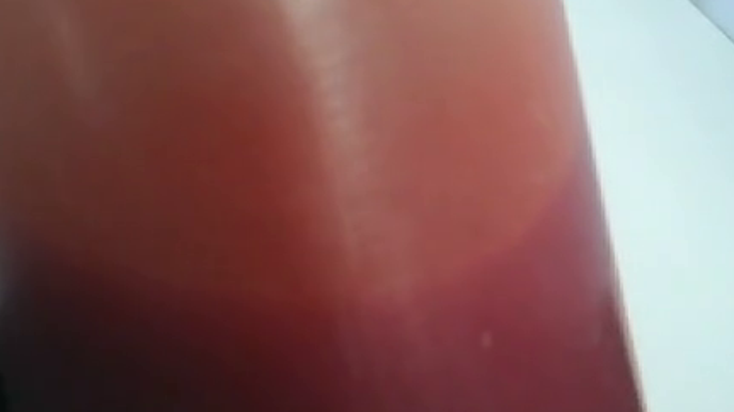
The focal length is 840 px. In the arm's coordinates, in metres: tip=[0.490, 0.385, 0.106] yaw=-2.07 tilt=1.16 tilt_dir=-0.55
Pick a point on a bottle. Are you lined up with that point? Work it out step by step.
Bottle: pixel (222, 33)
Going straight down, the gripper lands at: (408, 386)
Error right in the image ≈ -0.026 m
Error up in the image ≈ -0.009 m (measured in the arm's xy plane; from this camera angle, the point appears above the landing spot)
Image right, in the arm's axes = (cos(yaw), sin(yaw)) = (cos(-2.07), sin(-2.07)) = (-0.479, -0.878)
Image up, in the arm's axes = (-sin(yaw), cos(yaw)) = (0.878, -0.479)
Move = error right * image right + error up * image up = -0.026 * (-0.479, -0.878) + (-0.009) * (0.878, -0.479) = (0.005, 0.027) m
Target = tip + move = (0.490, 0.385) + (0.005, 0.027) = (0.495, 0.412) m
Length of the move = sqrt(0.005^2 + 0.027^2) = 0.027 m
Lined up (within 0.02 m)? 0.027 >= 0.02, so no
